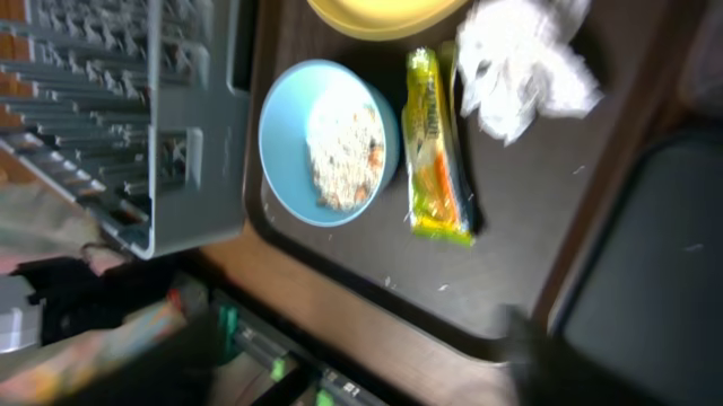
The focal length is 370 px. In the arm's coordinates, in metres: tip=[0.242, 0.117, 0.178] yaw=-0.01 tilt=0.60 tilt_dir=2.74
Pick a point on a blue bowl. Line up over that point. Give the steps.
Blue bowl: at (314, 79)
Spot straight below the gripper: (504, 205)
Gap right in the image ~ -0.135 m
Gap up in the image ~ 0.085 m
Image right, in the arm's axes = (cos(yaw), sin(yaw)) = (cos(-0.01), sin(-0.01)) = (1.000, -0.010)
Image up, in the arm's axes = (-sin(yaw), cos(yaw)) = (0.010, 1.000)
Move = gap right * image right + gap up * image up = -0.135 * (1.000, -0.010) + 0.085 * (0.010, 1.000) = (-0.134, 0.086) m
Target = tip + move = (0.242, 0.117) + (-0.134, 0.086) = (0.108, 0.203) m
Length of the move = sqrt((-0.134)**2 + 0.086**2) = 0.159 m
Lined up already (within 0.02 m)? 0.159 >= 0.02, so no
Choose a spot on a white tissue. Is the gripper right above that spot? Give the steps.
White tissue: at (525, 74)
Spot straight below the gripper: (504, 205)
Gap right in the image ~ 0.010 m
Gap up in the image ~ 0.080 m
Image right, in the arm's axes = (cos(yaw), sin(yaw)) = (cos(-0.01), sin(-0.01)) = (1.000, -0.010)
Image up, in the arm's axes = (-sin(yaw), cos(yaw)) = (0.010, 1.000)
Move = gap right * image right + gap up * image up = 0.010 * (1.000, -0.010) + 0.080 * (0.010, 1.000) = (0.011, 0.080) m
Target = tip + move = (0.242, 0.117) + (0.011, 0.080) = (0.253, 0.197) m
Length of the move = sqrt(0.011**2 + 0.080**2) = 0.081 m
Lined up (within 0.02 m)? 0.081 >= 0.02, so no
